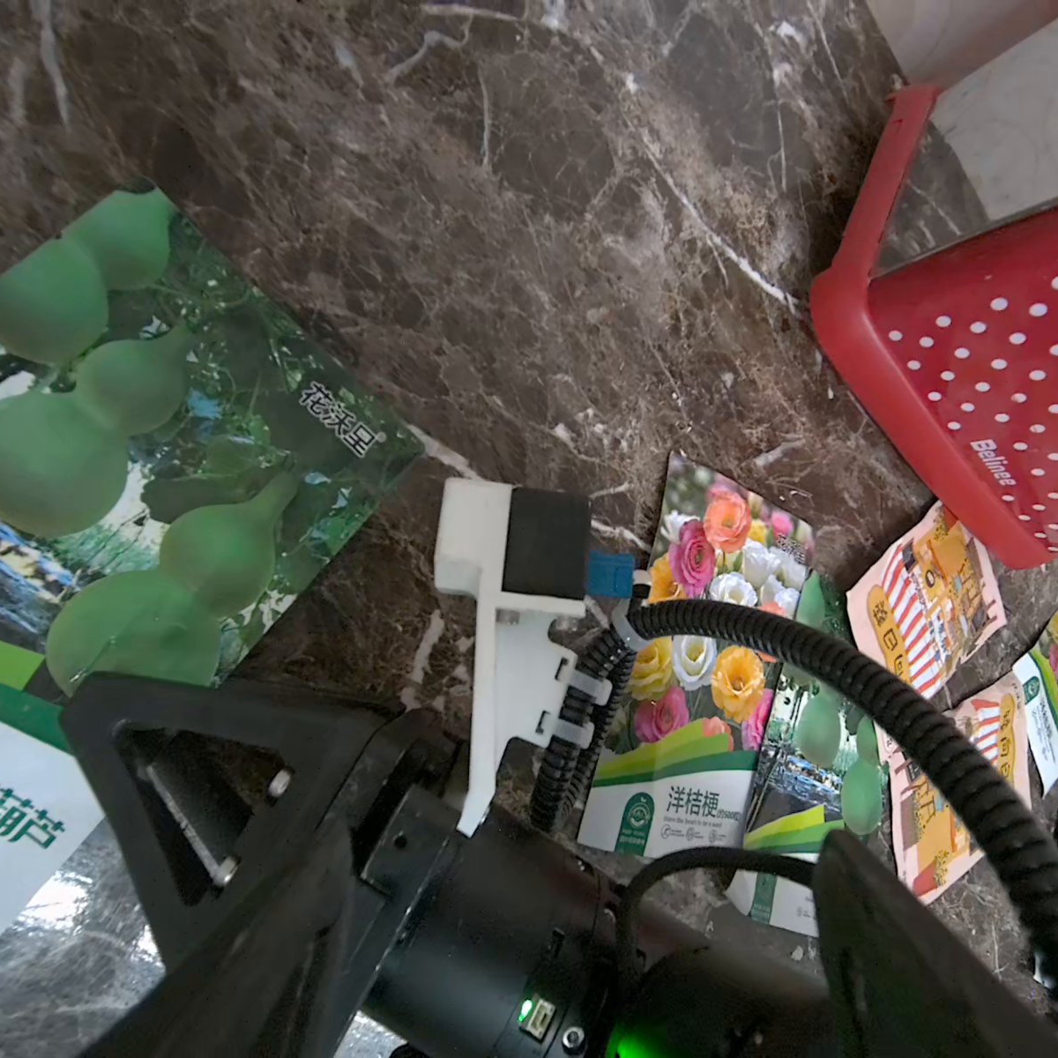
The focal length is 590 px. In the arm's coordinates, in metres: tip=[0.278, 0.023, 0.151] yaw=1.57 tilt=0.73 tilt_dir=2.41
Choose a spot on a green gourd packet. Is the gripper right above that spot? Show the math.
Green gourd packet: pixel (39, 474)
Going straight down, the gripper lands at: (433, 743)
Gap right in the picture ~ -0.095 m
Gap up in the picture ~ 0.068 m
Picture right, in the arm's axes = (cos(yaw), sin(yaw)) = (cos(1.57), sin(1.57)) = (0.001, 1.000)
Picture up, in the arm's axes = (-sin(yaw), cos(yaw)) = (-1.000, 0.001)
Move = gap right * picture right + gap up * picture up = -0.095 * (0.001, 1.000) + 0.068 * (-1.000, 0.001) = (-0.068, -0.095) m
Target = tip + move = (0.278, 0.023) + (-0.068, -0.095) = (0.210, -0.072) m
Length of the move = sqrt((-0.068)**2 + (-0.095)**2) = 0.117 m
Lined up (within 0.02 m)? 0.117 >= 0.02, so no
